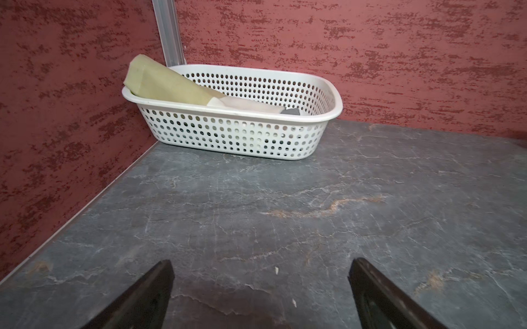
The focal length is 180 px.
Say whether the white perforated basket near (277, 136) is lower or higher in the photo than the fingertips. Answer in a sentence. The white perforated basket near (277, 136) is higher in the photo.
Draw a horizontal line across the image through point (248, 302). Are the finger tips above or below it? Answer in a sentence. The finger tips appear above point (248, 302) in the image.
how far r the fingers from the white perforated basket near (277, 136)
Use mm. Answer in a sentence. Measured from the fingertips, the white perforated basket is 198 millimeters away.
